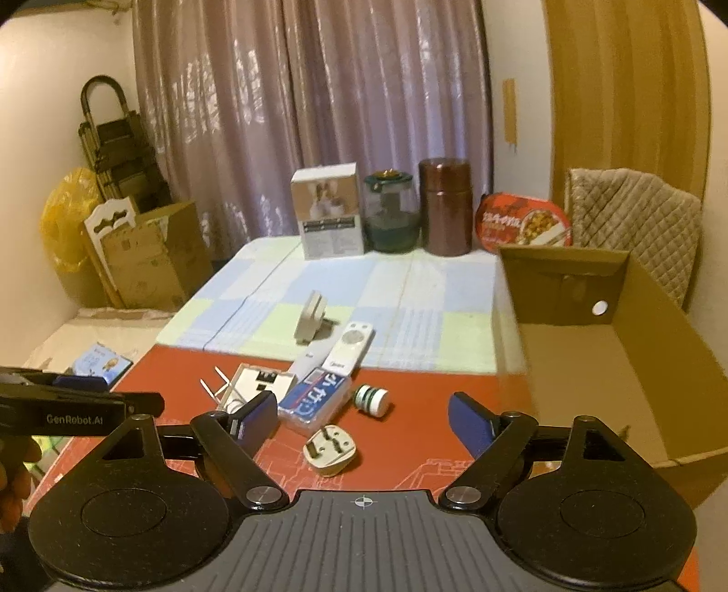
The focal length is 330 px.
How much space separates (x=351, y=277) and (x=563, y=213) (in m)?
0.438

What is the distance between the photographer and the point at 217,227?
6.031 ft

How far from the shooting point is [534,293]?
1.454 feet

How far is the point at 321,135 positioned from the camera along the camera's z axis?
1416 millimetres

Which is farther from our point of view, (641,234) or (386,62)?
(386,62)

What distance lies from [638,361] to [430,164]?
0.507 metres

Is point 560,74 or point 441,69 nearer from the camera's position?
point 560,74

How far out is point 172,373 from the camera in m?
0.479

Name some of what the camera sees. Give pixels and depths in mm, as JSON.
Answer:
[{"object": "plug", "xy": [331, 450], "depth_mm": 326}, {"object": "blue box", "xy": [314, 401], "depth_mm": 370}, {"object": "open cardboard box", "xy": [591, 360], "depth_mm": 393}]

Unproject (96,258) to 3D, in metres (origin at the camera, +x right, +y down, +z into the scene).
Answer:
(-1.169, -0.253, 1.156)

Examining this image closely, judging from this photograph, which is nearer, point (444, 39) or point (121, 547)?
point (121, 547)

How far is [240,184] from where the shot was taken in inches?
65.70

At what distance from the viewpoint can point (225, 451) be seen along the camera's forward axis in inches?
2.87

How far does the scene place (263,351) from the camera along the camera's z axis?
19.71 inches

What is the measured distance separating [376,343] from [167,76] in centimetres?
197.3

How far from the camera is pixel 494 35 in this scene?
0.889 m

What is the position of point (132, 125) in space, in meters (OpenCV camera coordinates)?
(-1.382, -1.142, 1.469)

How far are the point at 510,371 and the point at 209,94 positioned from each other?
186.3 centimetres
